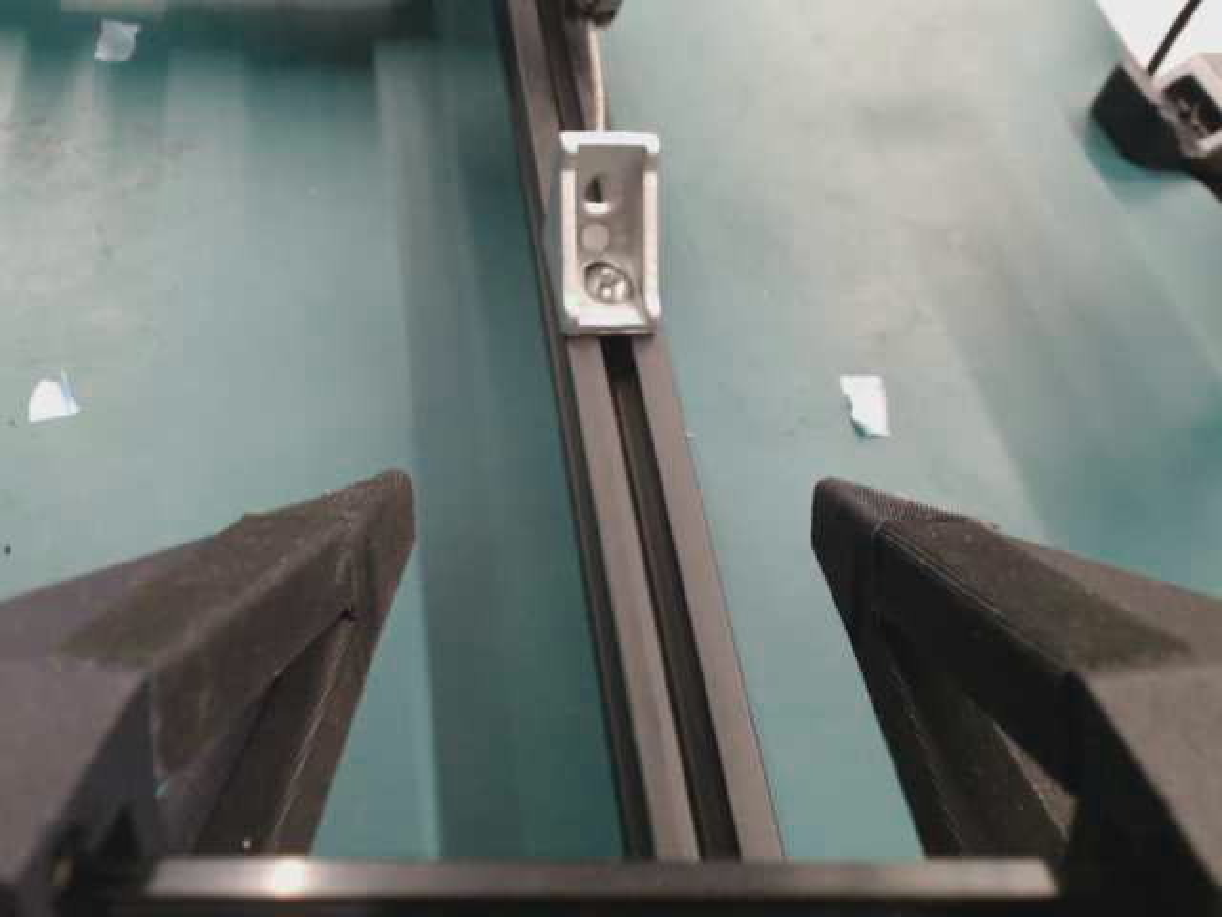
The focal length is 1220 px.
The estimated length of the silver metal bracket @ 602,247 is 4 centimeters.
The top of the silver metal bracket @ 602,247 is 6 centimeters above the tabletop.
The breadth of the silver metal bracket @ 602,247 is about 2 centimeters.
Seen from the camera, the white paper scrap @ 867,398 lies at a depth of 29 centimeters.
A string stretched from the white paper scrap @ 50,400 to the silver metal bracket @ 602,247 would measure 12 centimeters.
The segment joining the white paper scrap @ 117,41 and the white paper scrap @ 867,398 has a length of 22 centimeters.
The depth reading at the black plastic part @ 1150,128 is 36 centimeters.
